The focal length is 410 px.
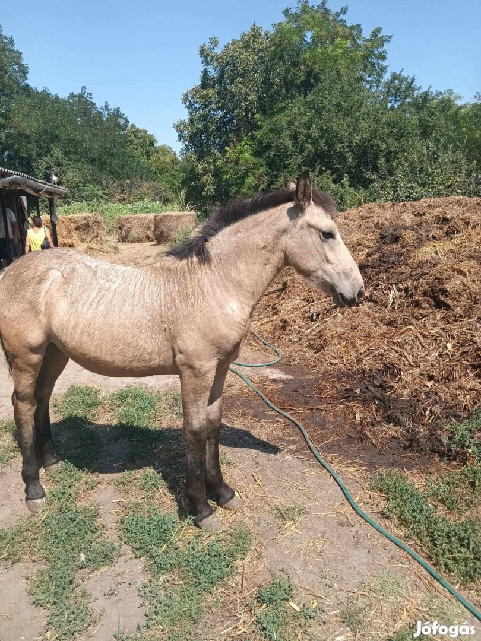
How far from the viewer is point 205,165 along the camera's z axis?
83.5 feet

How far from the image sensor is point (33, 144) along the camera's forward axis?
33.2 meters

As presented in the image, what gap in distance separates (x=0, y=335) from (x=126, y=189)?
3360 centimetres

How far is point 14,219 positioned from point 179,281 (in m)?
12.4

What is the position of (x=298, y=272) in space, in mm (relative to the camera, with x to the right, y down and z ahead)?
(442, -366, 3094)

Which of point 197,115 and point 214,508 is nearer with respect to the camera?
point 214,508

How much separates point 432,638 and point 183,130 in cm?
2852

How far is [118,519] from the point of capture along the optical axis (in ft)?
10.7

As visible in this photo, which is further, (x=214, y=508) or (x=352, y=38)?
(x=352, y=38)

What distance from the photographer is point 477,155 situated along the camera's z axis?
25.9 m

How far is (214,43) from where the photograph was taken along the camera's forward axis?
25703 mm

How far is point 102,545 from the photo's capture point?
2959 mm

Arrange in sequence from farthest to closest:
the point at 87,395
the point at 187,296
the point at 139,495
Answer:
the point at 87,395, the point at 139,495, the point at 187,296

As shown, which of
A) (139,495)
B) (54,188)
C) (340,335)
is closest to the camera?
(139,495)

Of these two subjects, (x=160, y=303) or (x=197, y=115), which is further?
(x=197, y=115)

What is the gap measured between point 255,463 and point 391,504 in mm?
1314

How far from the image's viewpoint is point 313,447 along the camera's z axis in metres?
4.23

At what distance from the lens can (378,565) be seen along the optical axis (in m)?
2.81

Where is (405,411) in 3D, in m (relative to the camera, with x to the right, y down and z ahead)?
(1.80, 1.00, 4.48)

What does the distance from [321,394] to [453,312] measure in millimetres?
2032

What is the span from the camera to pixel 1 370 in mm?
6406

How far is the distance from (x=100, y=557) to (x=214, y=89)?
90.0 ft

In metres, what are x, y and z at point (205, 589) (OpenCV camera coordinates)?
(-0.23, 1.72, 2.61)
